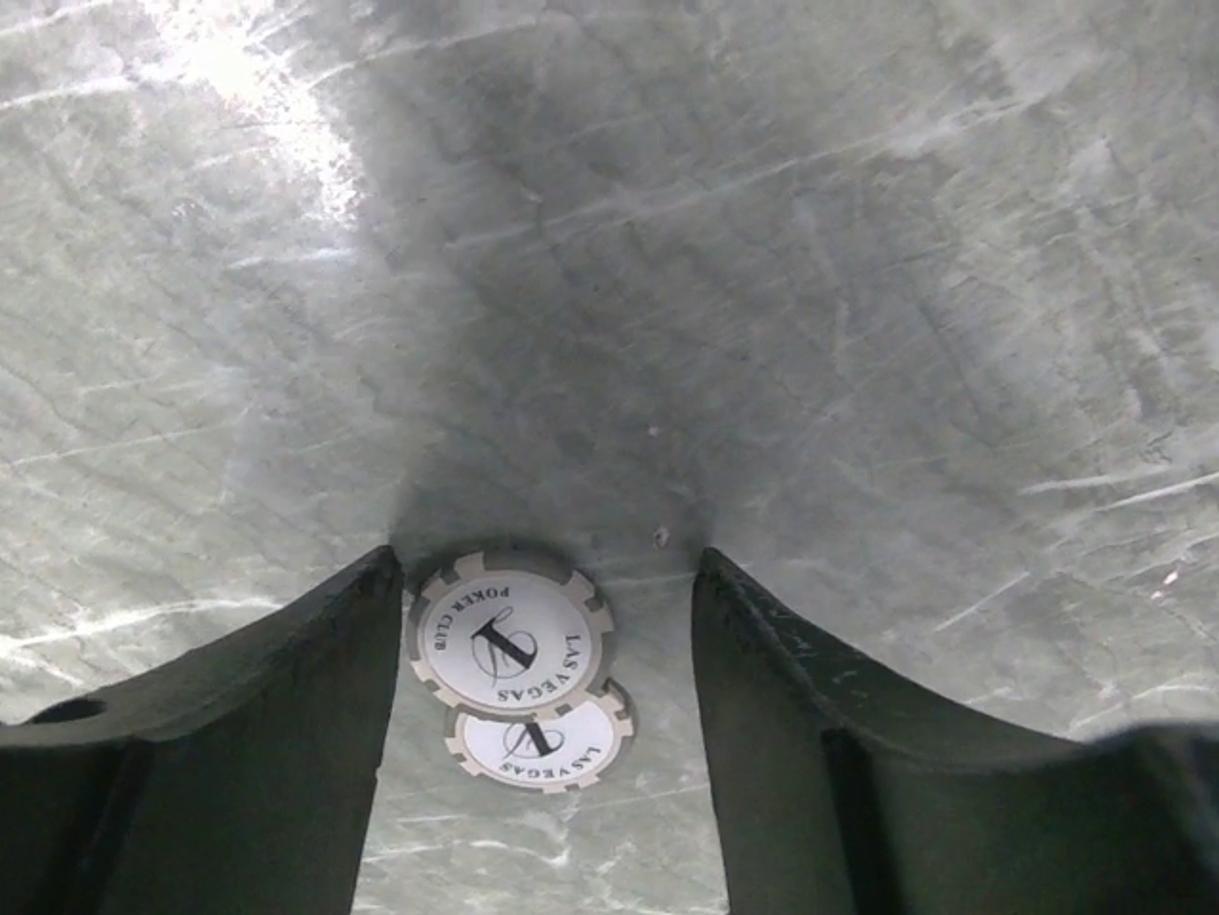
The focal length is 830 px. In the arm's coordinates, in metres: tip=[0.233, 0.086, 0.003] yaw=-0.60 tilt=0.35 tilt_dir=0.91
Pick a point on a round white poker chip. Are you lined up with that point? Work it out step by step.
Round white poker chip: at (513, 628)
Where the gripper would land: (547, 559)
Gap right in the picture ≈ -0.006 m
Gap up in the picture ≈ -0.014 m
Picture right, in the arm's axes = (cos(yaw), sin(yaw)) = (cos(-0.60), sin(-0.60)) = (0.825, -0.565)
Picture up, in the arm's axes = (-sin(yaw), cos(yaw)) = (0.565, 0.825)
Move = gap right * picture right + gap up * picture up = -0.006 * (0.825, -0.565) + (-0.014) * (0.565, 0.825) = (-0.013, -0.008) m
New position = tip + move = (0.233, 0.086) + (-0.013, -0.008) = (0.220, 0.078) m
Length of the move = sqrt((-0.013)^2 + (-0.008)^2) = 0.015 m
Lined up (within 0.02 m)? 0.015 < 0.02, so yes
